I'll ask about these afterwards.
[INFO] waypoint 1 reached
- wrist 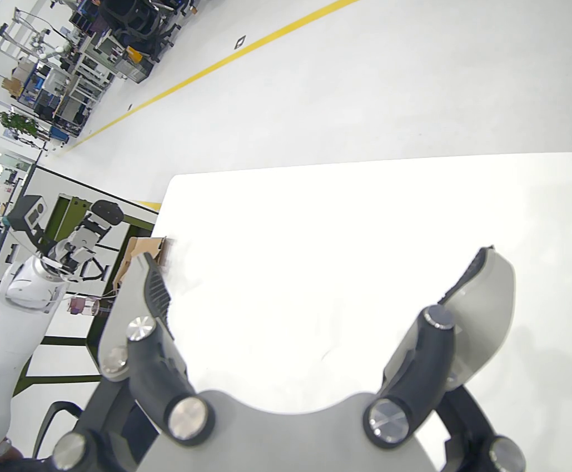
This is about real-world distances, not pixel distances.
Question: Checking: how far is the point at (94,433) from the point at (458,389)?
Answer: 10.6 cm

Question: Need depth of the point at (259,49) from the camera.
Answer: 216.1 cm

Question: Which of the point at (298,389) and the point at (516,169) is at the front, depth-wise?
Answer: the point at (516,169)

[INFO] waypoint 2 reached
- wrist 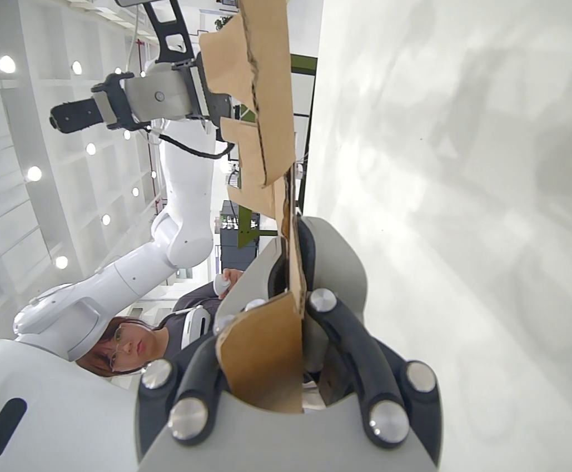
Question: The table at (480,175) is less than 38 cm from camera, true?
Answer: yep

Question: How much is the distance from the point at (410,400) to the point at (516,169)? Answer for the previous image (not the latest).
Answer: 35.0 cm

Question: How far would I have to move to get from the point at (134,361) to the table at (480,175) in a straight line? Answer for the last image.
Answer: 95.7 cm

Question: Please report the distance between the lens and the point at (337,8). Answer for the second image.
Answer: 44.8 cm

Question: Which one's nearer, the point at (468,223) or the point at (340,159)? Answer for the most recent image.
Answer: the point at (468,223)

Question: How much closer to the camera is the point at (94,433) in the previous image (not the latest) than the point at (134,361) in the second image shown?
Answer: 73.1 cm

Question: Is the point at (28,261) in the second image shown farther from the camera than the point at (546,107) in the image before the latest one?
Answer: yep

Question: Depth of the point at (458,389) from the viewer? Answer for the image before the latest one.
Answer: 7.9 cm

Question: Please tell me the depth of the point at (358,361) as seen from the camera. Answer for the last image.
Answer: 6.8 cm

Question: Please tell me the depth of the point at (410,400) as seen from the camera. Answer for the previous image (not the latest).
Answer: 6.1 cm

